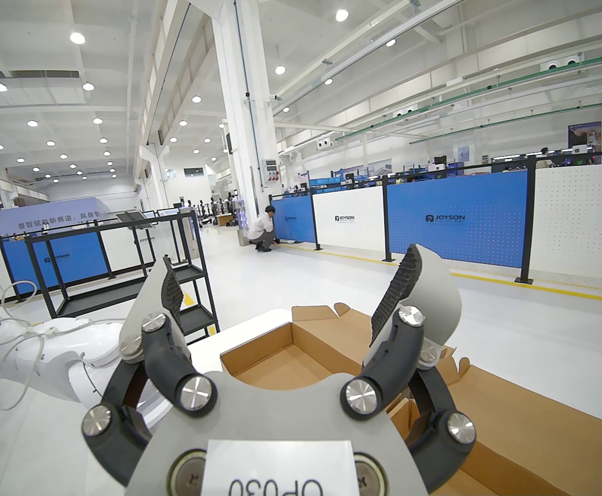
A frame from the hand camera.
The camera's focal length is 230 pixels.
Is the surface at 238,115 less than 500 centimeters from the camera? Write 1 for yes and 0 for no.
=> 1
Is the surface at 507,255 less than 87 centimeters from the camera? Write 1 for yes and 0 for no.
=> 0
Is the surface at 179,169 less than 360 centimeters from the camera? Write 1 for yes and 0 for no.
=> 0
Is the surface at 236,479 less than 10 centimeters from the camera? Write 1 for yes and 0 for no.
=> 1
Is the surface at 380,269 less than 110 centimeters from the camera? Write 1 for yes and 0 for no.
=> 0
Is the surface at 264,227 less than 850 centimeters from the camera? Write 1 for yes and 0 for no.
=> 1
